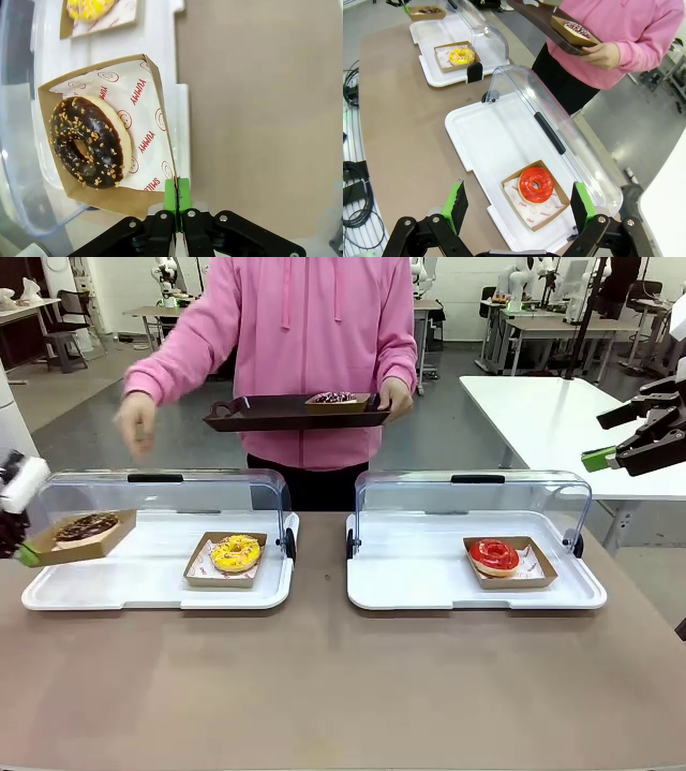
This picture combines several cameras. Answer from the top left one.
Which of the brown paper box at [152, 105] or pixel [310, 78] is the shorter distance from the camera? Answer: the brown paper box at [152, 105]
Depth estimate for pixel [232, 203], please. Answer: about 28.7 cm
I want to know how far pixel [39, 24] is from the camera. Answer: about 31.5 cm
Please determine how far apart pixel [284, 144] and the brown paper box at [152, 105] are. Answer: about 20.0 cm
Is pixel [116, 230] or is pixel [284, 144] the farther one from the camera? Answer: pixel [284, 144]
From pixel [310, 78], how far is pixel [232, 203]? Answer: about 21.6 cm
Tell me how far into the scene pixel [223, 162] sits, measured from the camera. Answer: about 28.0 cm
